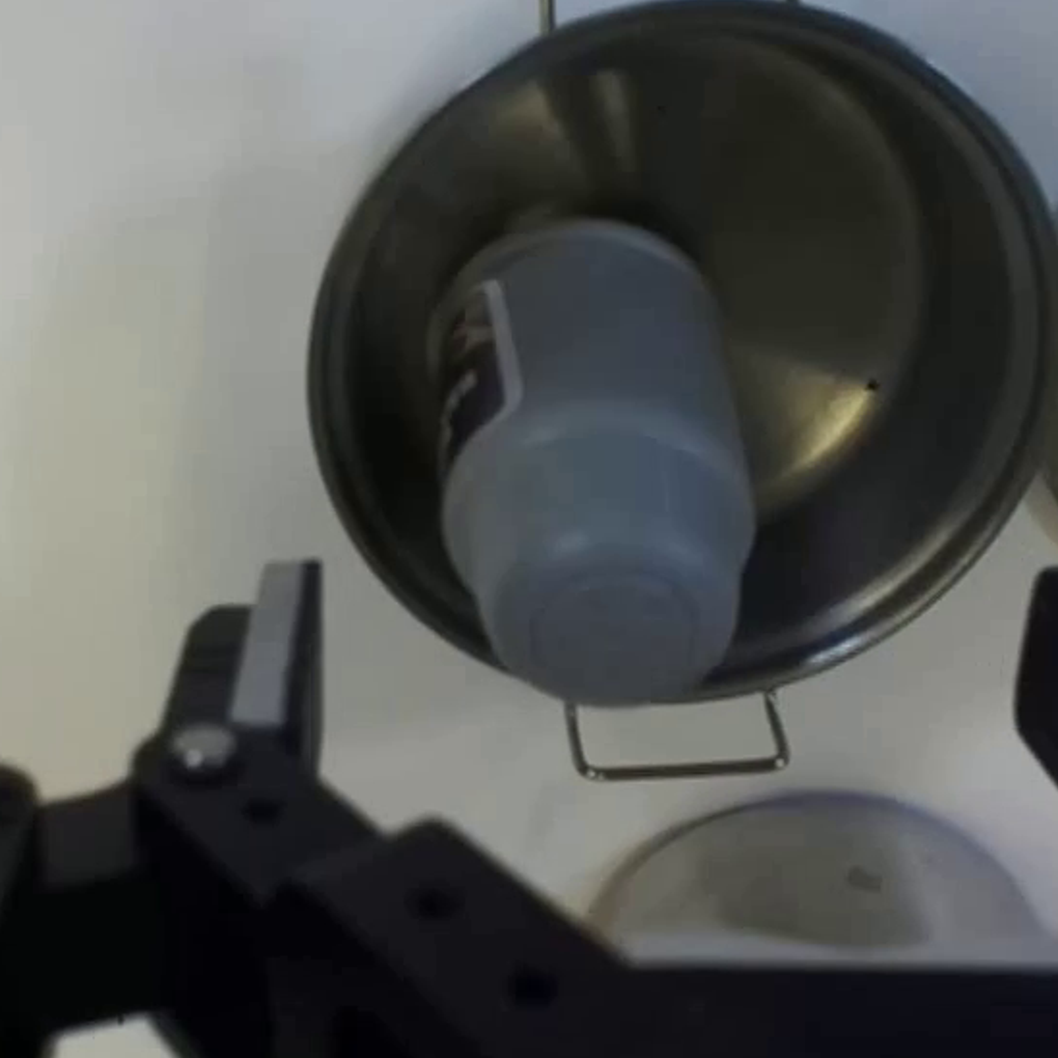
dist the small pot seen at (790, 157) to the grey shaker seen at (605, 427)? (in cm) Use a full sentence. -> A straight line from the small pot seen at (790, 157) to the grey shaker seen at (605, 427) would be 5.6 centimeters long.
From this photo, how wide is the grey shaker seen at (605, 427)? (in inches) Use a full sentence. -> The real width of the grey shaker seen at (605, 427) is roughly 1.5 inches.
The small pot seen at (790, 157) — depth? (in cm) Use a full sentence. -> The small pot seen at (790, 157) lies at roughly 19.8 centimeters from the camera.
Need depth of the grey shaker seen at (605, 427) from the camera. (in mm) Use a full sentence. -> From where the picture was taken, the grey shaker seen at (605, 427) is about 170 millimeters away.
